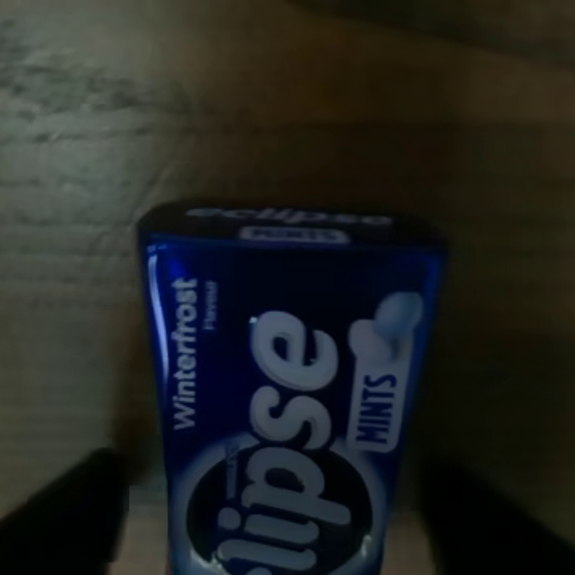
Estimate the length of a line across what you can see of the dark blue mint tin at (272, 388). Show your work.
Physical size ≈ 3.5 cm
Edge pixels: (158, 388), (414, 388)
Size in pixels = 414 − 158 = 256 px
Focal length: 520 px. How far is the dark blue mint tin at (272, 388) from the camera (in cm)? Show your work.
Distance = focal length × physical size ÷ size in pixels = 520 × 3.5 ÷ 256 = 7.1 cm
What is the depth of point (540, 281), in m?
0.09
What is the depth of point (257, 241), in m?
0.07
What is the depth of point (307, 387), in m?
0.07
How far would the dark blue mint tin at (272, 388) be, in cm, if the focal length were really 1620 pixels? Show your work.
Distance = focal length × physical size ÷ size in pixels = 1620 × 3.5 ÷ 256 = 22.1 cm
